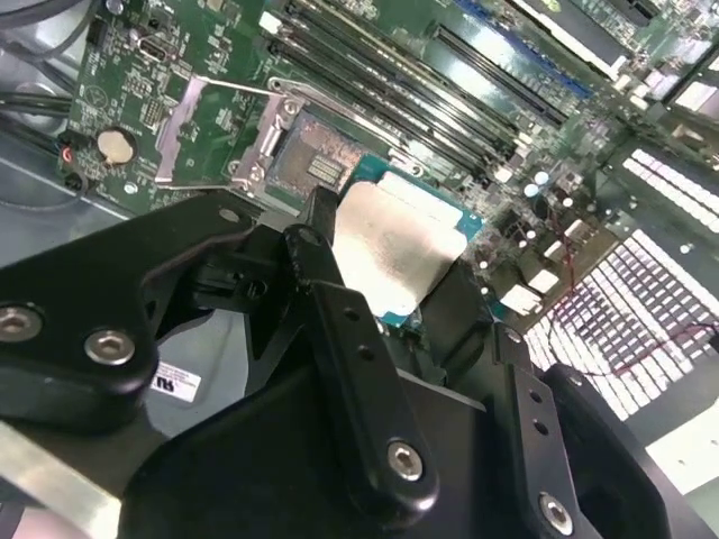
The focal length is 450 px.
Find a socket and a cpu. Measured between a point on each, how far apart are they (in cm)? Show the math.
Socket: at (317, 165), depth ≈ 26.8 cm
Cpu: at (392, 250), depth ≈ 14.4 cm
Offset in the image plane ≈ 6.6 cm
Depth offset = 26.8 - 14.4 = 12.4 cm
Total distance = √(offset in the image plane² + depth offset²) = √(6.6² + 12.4²) = 14.0 cm
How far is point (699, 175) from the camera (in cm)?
20.7
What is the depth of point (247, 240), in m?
0.108
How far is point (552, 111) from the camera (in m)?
0.243
